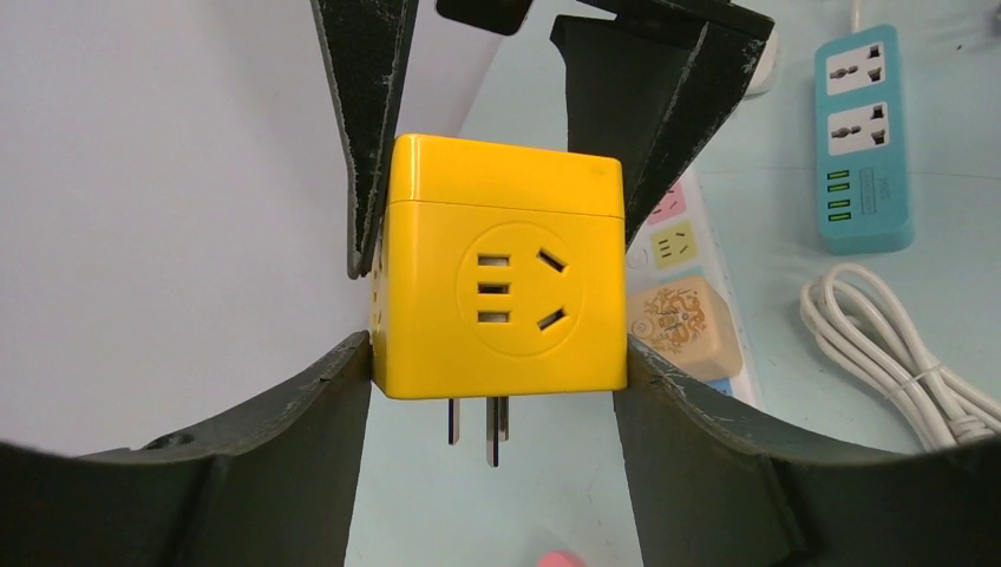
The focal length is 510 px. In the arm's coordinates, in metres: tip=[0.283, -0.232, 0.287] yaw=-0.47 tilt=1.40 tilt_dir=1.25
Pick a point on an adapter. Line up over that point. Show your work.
Adapter: pixel (863, 188)
Going straight down, the gripper lands at: (767, 455)
Offset right in the picture ~ 0.102 m
Offset up in the picture ~ 0.153 m
Picture right, in the arm's axes = (cos(yaw), sin(yaw)) = (cos(-0.47), sin(-0.47)) = (0.892, -0.453)
Picture up, in the arm's axes = (-sin(yaw), cos(yaw)) = (0.453, 0.892)
Move = offset right * picture right + offset up * picture up = 0.102 * (0.892, -0.453) + 0.153 * (0.453, 0.892) = (0.160, 0.090) m
New position = tip + move = (0.283, -0.232) + (0.160, 0.090) = (0.443, -0.142) m
Length of the move = sqrt(0.160**2 + 0.090**2) = 0.184 m
Lined up already (within 0.02 m)? 0.184 >= 0.02, so no
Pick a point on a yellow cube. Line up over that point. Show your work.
Yellow cube: pixel (498, 274)
Going straight down, the gripper lands at: (767, 455)
Offset right in the picture ~ 0.026 m (as if seen from straight overhead; perspective puts the point's pixel left of the landing spot)
Offset up in the picture ~ 0.003 m
Picture right, in the arm's axes = (cos(yaw), sin(yaw)) = (cos(-0.47), sin(-0.47)) = (0.892, -0.453)
Picture up, in the arm's axes = (-sin(yaw), cos(yaw)) = (0.453, 0.892)
Move = offset right * picture right + offset up * picture up = 0.026 * (0.892, -0.453) + 0.003 * (0.453, 0.892) = (0.025, -0.009) m
New position = tip + move = (0.283, -0.232) + (0.025, -0.009) = (0.308, -0.241) m
Length of the move = sqrt(0.025**2 + (-0.009)**2) = 0.027 m
Lined up already (within 0.02 m)? 0.027 >= 0.02, so no
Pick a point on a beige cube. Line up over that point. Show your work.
Beige cube: pixel (679, 312)
Going straight down, the gripper lands at: (767, 455)
Offset right in the picture ~ -0.011 m
Offset up in the picture ~ 0.077 m
Picture right, in the arm's axes = (cos(yaw), sin(yaw)) = (cos(-0.47), sin(-0.47)) = (0.892, -0.453)
Picture up, in the arm's axes = (-sin(yaw), cos(yaw)) = (0.453, 0.892)
Move = offset right * picture right + offset up * picture up = -0.011 * (0.892, -0.453) + 0.077 * (0.453, 0.892) = (0.025, 0.074) m
New position = tip + move = (0.283, -0.232) + (0.025, 0.074) = (0.308, -0.158) m
Length of the move = sqrt(0.025**2 + 0.074**2) = 0.078 m
Lined up already (within 0.02 m)? 0.078 >= 0.02, so no
